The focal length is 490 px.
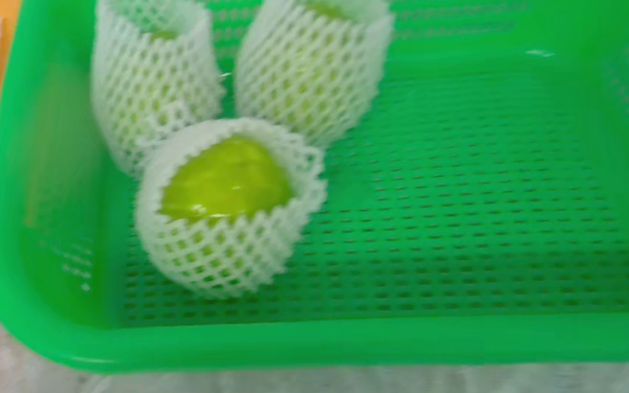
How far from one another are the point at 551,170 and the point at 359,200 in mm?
111

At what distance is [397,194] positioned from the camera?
33.4 centimetres

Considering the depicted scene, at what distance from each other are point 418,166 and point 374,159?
26 mm

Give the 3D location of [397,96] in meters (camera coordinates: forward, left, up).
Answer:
(0.378, -0.050, 0.061)

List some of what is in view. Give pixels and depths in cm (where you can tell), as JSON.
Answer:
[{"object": "green basket", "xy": [428, 350], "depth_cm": 18.2}, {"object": "foam nets", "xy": [153, 86]}]

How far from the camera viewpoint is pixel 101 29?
0.259 m

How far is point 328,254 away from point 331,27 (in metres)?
0.116

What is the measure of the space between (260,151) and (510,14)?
0.729ft

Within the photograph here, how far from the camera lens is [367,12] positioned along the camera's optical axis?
298 millimetres

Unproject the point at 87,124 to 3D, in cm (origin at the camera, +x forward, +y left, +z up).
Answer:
(28.2, 13.7, 4.2)

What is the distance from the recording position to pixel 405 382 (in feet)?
0.913

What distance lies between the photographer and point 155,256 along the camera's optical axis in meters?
0.235

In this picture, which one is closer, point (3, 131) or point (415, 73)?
point (3, 131)

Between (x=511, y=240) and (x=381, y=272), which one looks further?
(x=511, y=240)

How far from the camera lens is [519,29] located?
1.290 ft

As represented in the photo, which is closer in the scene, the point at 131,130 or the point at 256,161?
the point at 256,161

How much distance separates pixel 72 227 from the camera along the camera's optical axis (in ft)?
0.792

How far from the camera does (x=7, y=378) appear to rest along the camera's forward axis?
0.238m
